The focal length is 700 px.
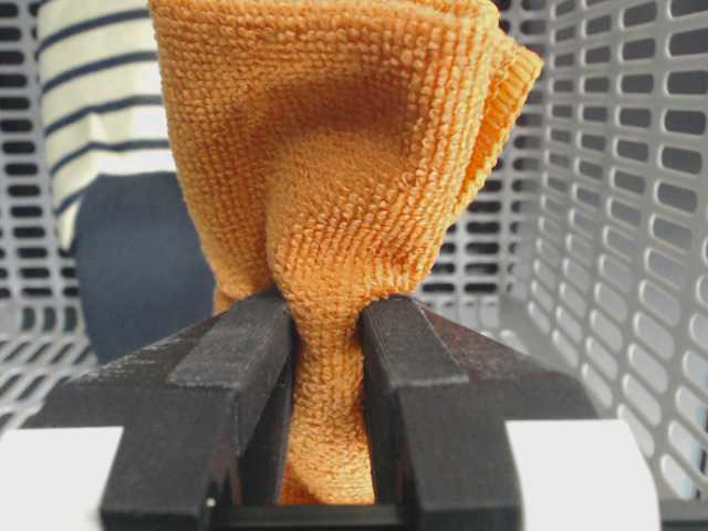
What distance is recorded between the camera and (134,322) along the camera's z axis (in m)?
0.38
